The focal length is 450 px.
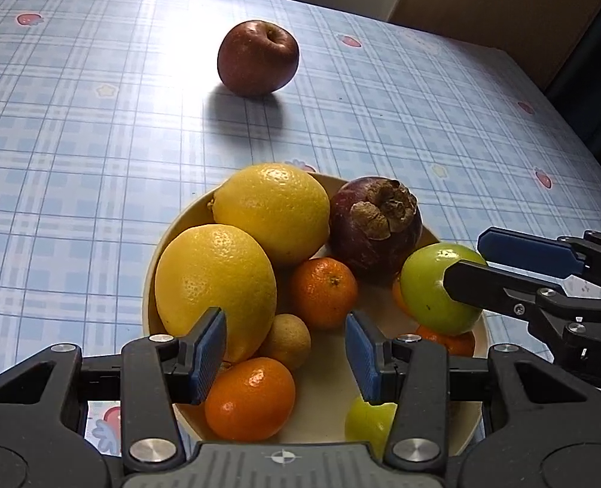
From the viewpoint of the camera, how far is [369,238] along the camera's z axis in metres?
0.235

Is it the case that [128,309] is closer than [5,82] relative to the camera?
Yes

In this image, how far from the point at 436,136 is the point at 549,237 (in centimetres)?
14.7

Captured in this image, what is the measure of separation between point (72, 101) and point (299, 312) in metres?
0.226

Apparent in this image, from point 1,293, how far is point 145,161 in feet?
0.422

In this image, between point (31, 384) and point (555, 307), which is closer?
point (31, 384)

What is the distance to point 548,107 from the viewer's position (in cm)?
58.7

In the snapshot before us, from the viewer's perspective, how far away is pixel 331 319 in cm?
22.6

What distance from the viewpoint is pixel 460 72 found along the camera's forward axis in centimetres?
53.5

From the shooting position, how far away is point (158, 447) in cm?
6.3

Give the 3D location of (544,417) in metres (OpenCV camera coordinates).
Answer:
(0.042, 0.030, 0.065)

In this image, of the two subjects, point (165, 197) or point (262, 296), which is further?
point (165, 197)

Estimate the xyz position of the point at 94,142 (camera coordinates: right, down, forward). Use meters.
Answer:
(-0.140, -0.068, 0.275)

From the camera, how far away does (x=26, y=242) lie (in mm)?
218

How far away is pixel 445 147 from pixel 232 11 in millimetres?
274

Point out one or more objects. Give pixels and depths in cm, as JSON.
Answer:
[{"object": "leathery mangosteen", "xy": [375, 223], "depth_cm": 23.2}, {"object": "glossy mandarin", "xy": [250, 398], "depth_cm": 17.6}, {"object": "red apple", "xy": [258, 59], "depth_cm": 31.3}]

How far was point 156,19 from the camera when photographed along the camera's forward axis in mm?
389

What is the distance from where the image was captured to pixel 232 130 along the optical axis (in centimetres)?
32.4
